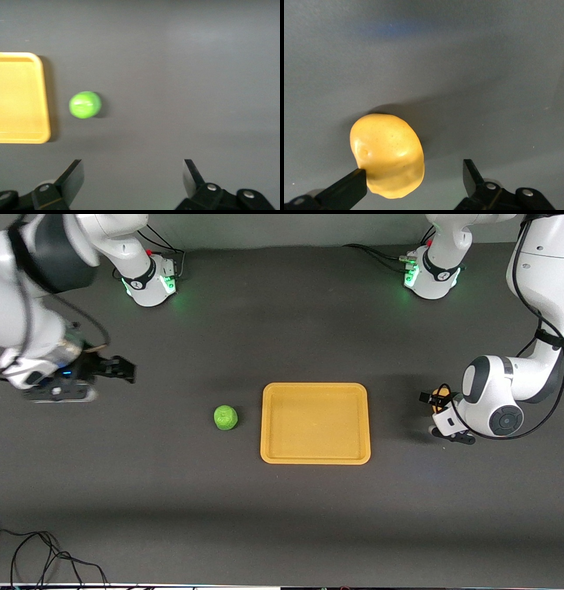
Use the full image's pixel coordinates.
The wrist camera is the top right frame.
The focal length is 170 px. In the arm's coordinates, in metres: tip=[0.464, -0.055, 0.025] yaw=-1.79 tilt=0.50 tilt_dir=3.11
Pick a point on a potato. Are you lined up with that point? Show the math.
Potato: pixel (388, 155)
Spot straight below the gripper: (414, 170)
Error right in the picture ≈ -0.019 m
Error up in the picture ≈ 0.035 m
Picture right, in the arm's axes = (cos(yaw), sin(yaw)) = (cos(-1.79), sin(-1.79)) = (-0.217, -0.976)
Picture up, in the arm's axes = (-sin(yaw), cos(yaw)) = (0.976, -0.217)
Move = error right × picture right + error up × picture up = -0.019 × (-0.217, -0.976) + 0.035 × (0.976, -0.217) = (0.038, 0.011) m
Goal = tip + move = (0.464, -0.055) + (0.038, 0.011) = (0.502, -0.044) m
Length of the move = √(0.038² + 0.011²) = 0.040 m
Lined up (within 0.02 m)? 0.040 ≥ 0.02, so no
